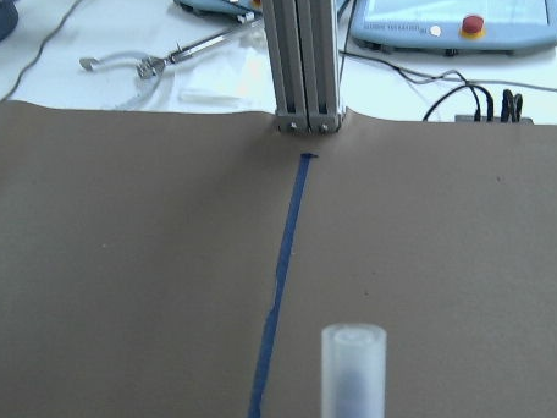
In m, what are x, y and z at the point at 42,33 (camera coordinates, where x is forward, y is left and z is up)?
(0.982, 0.400, 0.297)

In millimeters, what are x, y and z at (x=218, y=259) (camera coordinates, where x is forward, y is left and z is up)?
(499, 53, -45)

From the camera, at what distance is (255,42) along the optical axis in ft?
2.821

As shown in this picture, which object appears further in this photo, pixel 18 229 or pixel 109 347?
pixel 18 229

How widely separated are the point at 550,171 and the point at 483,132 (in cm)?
7.7

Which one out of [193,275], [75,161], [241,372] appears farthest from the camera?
[75,161]

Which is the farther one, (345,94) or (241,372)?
(345,94)

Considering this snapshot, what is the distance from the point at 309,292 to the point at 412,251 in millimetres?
96

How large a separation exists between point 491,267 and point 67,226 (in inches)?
15.26

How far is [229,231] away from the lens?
51.9cm

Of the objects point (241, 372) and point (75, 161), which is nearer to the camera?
point (241, 372)

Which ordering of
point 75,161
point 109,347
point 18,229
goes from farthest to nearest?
point 75,161
point 18,229
point 109,347

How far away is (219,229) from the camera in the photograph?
0.522 metres

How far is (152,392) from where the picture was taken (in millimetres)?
426

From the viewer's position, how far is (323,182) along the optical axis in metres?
0.543

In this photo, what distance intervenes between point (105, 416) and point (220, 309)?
0.116 m

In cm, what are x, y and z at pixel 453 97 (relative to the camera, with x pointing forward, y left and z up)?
(74.1, -23.2, 14.8)

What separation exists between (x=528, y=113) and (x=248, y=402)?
0.526 m

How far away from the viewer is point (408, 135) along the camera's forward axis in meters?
0.570

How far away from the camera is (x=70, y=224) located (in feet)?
1.799

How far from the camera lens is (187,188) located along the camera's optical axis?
22.04 inches

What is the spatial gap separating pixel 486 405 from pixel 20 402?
346 millimetres

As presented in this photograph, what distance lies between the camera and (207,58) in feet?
2.794
